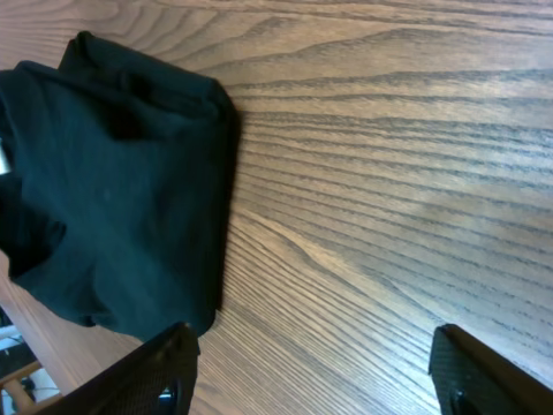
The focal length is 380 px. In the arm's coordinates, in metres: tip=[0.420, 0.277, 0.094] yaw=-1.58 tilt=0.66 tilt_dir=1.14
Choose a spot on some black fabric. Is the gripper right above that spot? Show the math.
Black fabric: at (115, 126)
Spot straight below the gripper: (439, 249)
Offset right in the image ≈ -0.202 m
Offset up in the image ≈ 0.059 m
Image right, in the arm's axes = (cos(yaw), sin(yaw)) = (cos(-1.58), sin(-1.58)) = (-0.009, -1.000)
Image up, in the arm's axes = (-sin(yaw), cos(yaw)) = (1.000, -0.009)
Move = offset right × image right + offset up × image up = -0.202 × (-0.009, -1.000) + 0.059 × (1.000, -0.009) = (0.061, 0.201) m
Target = tip + move = (0.420, 0.277) + (0.061, 0.201) = (0.481, 0.478) m
Distance to move = √(0.061² + 0.201²) = 0.210 m
Lined up (within 0.02 m)? 0.210 ≥ 0.02, so no
